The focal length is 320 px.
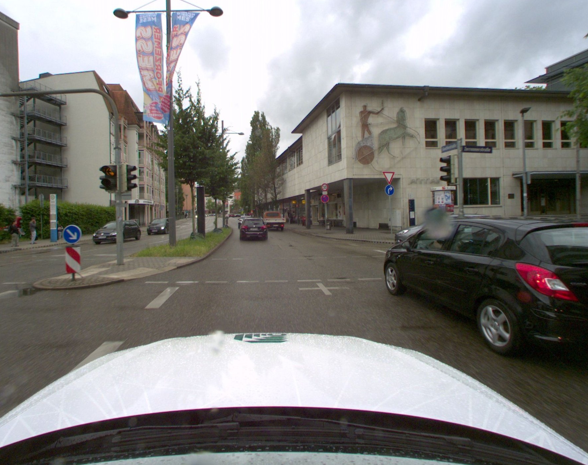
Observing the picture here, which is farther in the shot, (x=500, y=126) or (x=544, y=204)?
(x=544, y=204)

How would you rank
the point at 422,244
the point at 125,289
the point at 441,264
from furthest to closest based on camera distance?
the point at 125,289, the point at 422,244, the point at 441,264

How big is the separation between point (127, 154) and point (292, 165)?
2568cm

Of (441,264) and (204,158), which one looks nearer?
(441,264)

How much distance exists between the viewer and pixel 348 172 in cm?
2245

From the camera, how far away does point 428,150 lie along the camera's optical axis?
23.8 meters

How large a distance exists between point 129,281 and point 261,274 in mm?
3260

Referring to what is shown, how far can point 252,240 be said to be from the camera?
20.1 metres

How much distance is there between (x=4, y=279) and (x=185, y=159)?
9395 millimetres

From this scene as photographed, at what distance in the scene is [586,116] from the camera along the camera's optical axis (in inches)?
516

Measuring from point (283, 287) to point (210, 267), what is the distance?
3.55 meters

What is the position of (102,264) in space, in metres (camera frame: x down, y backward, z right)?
(1.02, -9.57, -6.08)

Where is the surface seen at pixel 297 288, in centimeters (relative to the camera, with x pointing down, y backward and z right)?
(113, -687, 4)

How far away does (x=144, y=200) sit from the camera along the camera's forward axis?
4821 cm

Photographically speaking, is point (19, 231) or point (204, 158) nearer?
point (204, 158)

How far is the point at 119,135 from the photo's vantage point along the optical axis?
367 inches

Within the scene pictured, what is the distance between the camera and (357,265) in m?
9.81

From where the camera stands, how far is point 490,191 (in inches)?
992

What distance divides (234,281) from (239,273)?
1159 mm

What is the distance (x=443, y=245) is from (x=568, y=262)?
6.66 ft

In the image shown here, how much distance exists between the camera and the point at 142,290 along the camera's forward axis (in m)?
6.51

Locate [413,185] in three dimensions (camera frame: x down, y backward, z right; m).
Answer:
(-3.30, -23.66, 8.28)

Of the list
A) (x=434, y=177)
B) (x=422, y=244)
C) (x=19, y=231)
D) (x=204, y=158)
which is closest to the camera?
(x=422, y=244)
